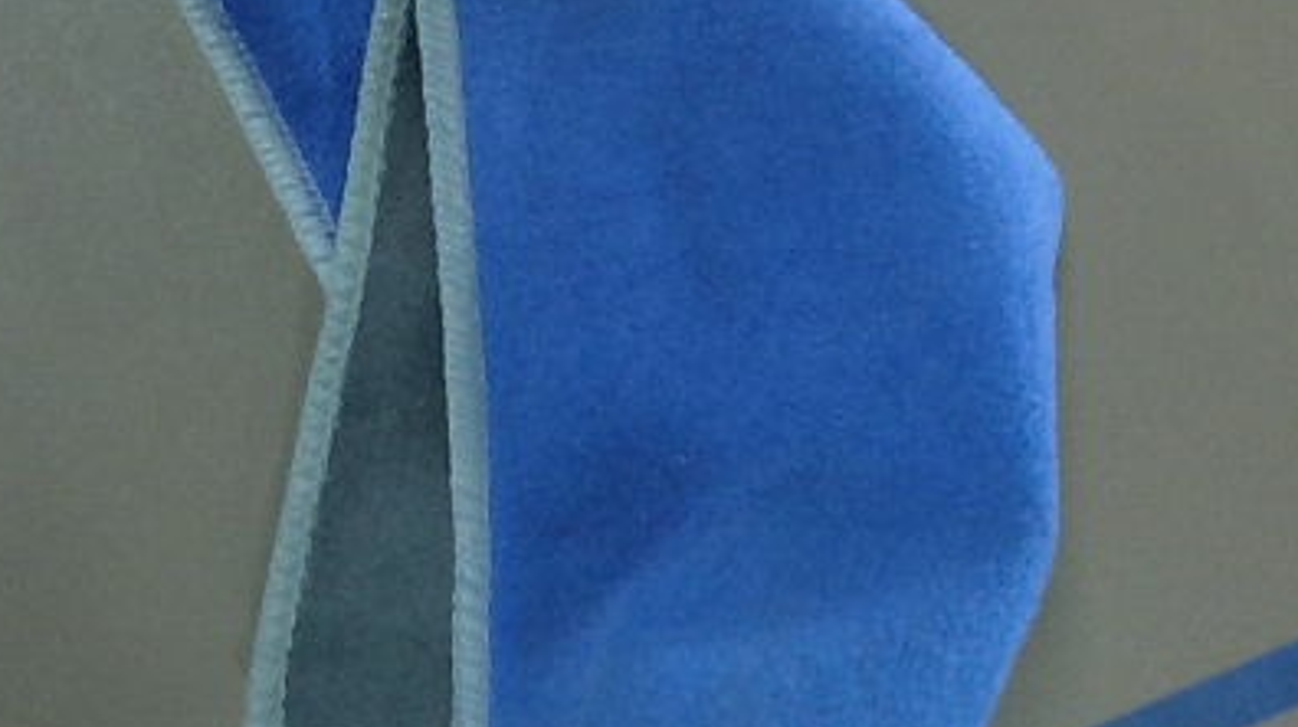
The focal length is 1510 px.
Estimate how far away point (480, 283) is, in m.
0.251
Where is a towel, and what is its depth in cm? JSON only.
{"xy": [670, 515], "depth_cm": 26.0}
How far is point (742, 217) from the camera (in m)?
0.255
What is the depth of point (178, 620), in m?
0.266
